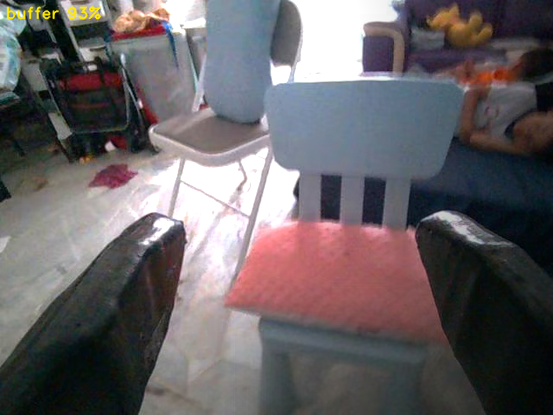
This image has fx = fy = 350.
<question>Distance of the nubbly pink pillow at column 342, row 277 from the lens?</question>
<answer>61.2 centimeters.</answer>
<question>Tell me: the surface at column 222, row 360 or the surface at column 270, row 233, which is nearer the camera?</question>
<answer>The surface at column 270, row 233.</answer>
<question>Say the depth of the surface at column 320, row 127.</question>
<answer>69.1 centimeters.</answer>
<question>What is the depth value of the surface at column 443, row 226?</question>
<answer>8.9 centimeters.</answer>
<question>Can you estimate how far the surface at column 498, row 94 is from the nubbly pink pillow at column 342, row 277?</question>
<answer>98.6 centimeters.</answer>
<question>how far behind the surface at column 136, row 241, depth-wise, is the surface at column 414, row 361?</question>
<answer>47.3 centimeters.</answer>
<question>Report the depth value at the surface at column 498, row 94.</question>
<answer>118.4 centimeters.</answer>
